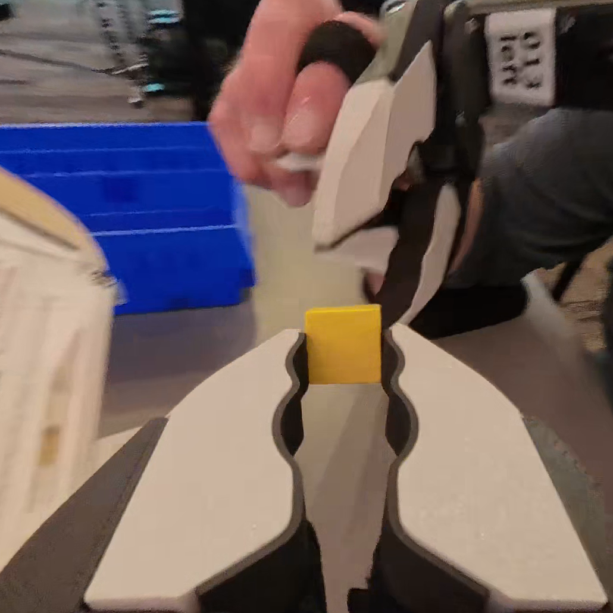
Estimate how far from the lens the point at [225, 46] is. 242.8 centimetres
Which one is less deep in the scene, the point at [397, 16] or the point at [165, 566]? The point at [165, 566]
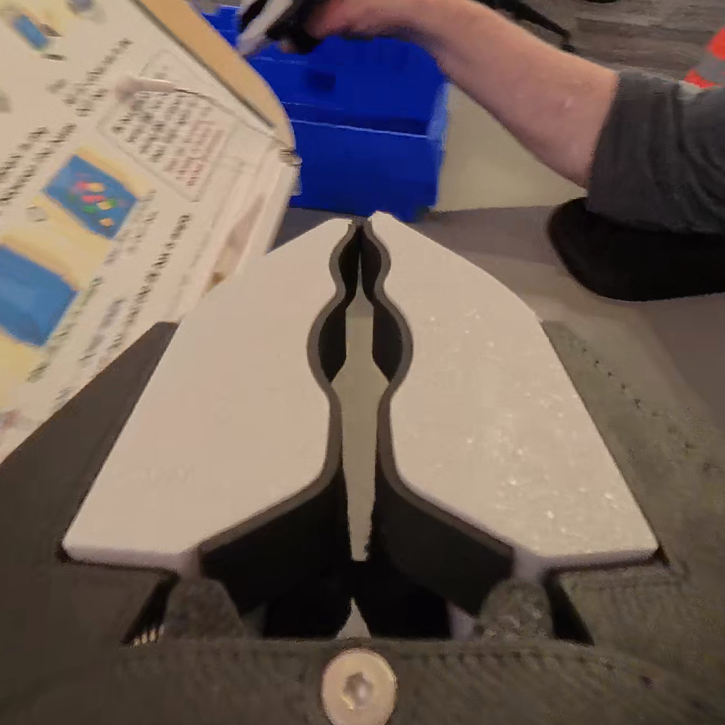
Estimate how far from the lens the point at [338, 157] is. 50.9 centimetres
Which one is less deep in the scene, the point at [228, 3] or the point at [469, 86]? The point at [469, 86]
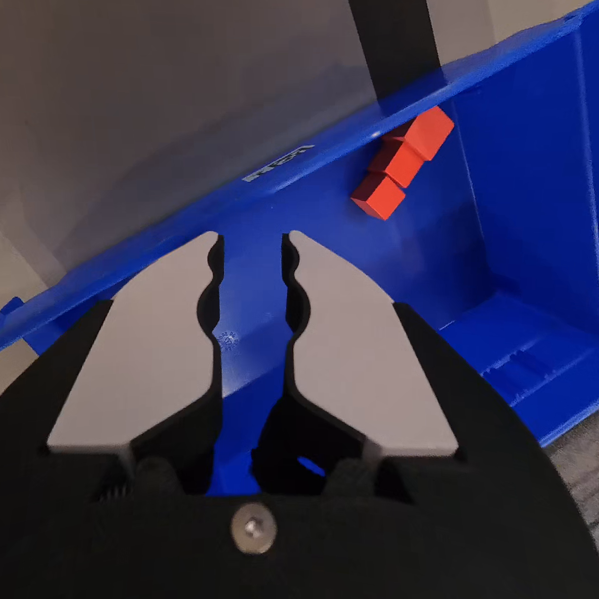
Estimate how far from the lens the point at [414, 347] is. 8.7 centimetres
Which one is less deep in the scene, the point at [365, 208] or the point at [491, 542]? The point at [491, 542]
